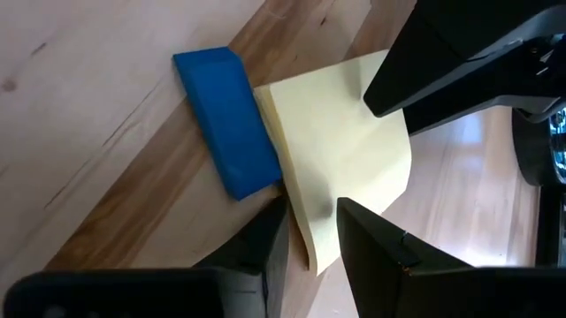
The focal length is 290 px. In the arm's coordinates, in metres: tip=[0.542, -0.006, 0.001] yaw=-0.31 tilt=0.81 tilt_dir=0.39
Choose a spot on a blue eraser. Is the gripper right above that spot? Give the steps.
Blue eraser: pixel (210, 67)
Spot straight below the gripper: (315, 209)
Offset right in the image ≈ -0.045 m
Offset up in the image ≈ 0.042 m
Image right, in the arm's axes = (cos(yaw), sin(yaw)) = (cos(-0.31), sin(-0.31)) = (0.952, -0.305)
Image up, in the arm's axes = (-sin(yaw), cos(yaw)) = (0.305, 0.952)
Move = offset right * image right + offset up * image up = -0.045 * (0.952, -0.305) + 0.042 * (0.305, 0.952) = (-0.030, 0.054) m
Goal = tip + move = (0.542, -0.006) + (-0.030, 0.054) = (0.512, 0.048) m
Distance to move = sqrt((-0.030)^2 + 0.054^2) = 0.062 m
Lined up (within 0.02 m)? 0.062 >= 0.02, so no
